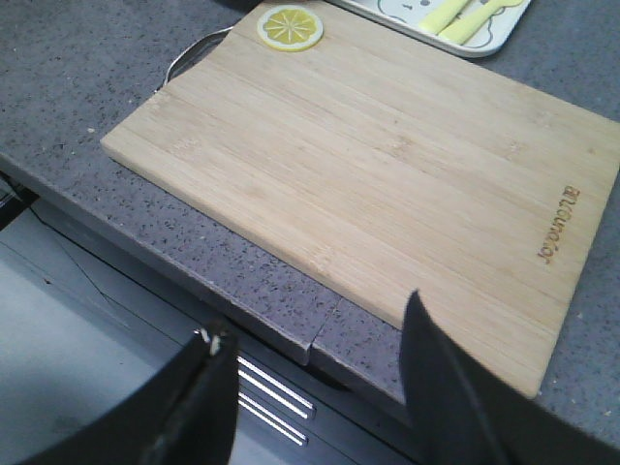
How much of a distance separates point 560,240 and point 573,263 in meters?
0.018

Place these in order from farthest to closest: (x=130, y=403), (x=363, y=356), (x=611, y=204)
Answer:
(x=611, y=204)
(x=363, y=356)
(x=130, y=403)

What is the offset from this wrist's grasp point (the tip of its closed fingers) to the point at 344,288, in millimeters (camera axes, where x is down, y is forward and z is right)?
(10, 184, 21)

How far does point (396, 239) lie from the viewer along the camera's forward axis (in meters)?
0.316

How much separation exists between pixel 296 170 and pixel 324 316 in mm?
106

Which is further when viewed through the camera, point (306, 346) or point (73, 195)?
point (73, 195)

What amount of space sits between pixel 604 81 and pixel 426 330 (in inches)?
16.96

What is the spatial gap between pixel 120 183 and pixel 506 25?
37.6cm

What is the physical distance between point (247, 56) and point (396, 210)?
18.7 cm

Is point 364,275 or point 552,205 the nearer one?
point 364,275

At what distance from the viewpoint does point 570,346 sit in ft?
0.985

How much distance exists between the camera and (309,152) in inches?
13.80

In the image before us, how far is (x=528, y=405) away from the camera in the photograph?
7.3cm

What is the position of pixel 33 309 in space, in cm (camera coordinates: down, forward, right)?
(20.9, 114.0, -64.8)

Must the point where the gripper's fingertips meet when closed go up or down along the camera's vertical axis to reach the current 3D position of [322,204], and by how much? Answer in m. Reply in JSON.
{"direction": "up", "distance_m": 0.043}

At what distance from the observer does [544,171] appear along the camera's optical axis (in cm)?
35.0

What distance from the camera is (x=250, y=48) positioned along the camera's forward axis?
16.02 inches

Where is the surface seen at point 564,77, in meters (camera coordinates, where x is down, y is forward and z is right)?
(-0.129, 0.430, 0.230)

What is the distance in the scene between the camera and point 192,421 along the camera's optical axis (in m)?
0.074

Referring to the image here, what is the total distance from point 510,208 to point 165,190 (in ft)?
0.799

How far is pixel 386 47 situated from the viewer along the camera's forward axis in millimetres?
414

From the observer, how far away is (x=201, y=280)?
1.027 feet

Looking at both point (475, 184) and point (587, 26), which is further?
point (587, 26)

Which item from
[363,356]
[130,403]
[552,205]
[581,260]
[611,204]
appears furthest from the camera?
[611,204]

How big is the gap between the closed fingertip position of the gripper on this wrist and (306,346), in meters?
0.182

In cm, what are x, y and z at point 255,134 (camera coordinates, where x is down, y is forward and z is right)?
(-6.5, 35.7, -3.9)

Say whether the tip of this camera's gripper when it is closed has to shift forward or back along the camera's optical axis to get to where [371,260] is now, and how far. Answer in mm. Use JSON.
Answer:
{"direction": "forward", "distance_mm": 191}
